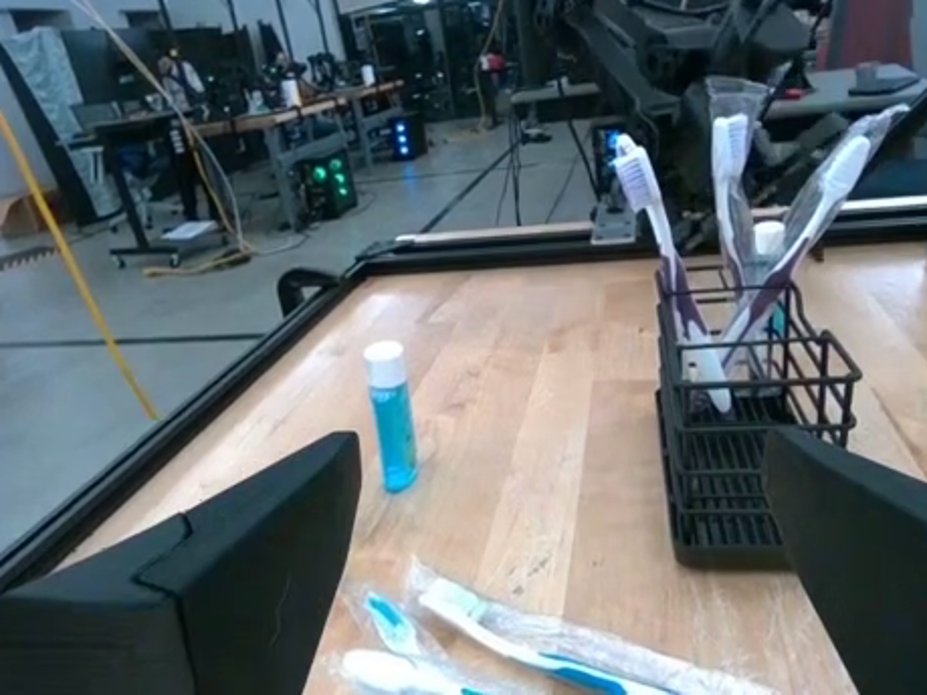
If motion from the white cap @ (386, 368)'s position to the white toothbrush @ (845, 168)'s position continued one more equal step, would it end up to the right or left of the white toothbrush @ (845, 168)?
Right

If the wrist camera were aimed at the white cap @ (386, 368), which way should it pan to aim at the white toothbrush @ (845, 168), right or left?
Right

